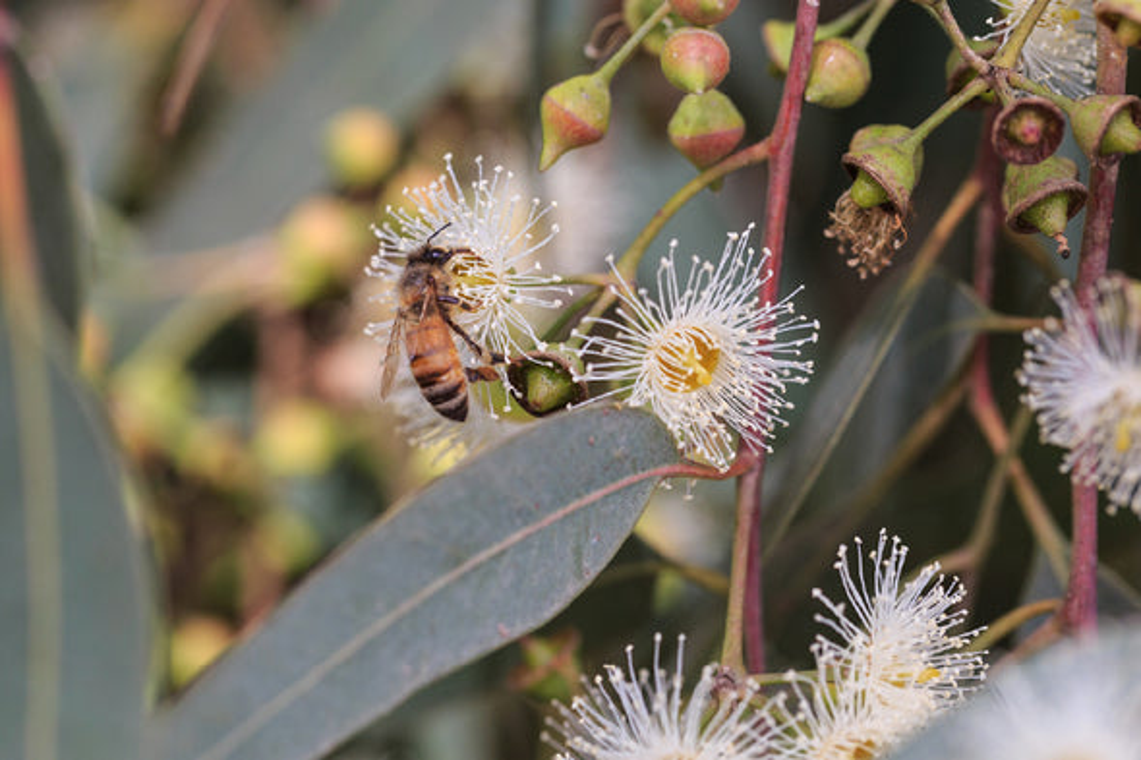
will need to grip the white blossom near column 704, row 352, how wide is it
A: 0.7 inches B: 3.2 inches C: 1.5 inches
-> A
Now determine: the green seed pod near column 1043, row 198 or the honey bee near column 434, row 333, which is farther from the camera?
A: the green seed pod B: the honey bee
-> B
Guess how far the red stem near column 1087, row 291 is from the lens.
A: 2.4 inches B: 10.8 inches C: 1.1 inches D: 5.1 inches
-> D
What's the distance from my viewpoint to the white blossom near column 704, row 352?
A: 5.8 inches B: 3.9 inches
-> A
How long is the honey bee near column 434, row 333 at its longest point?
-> 0.6 inches
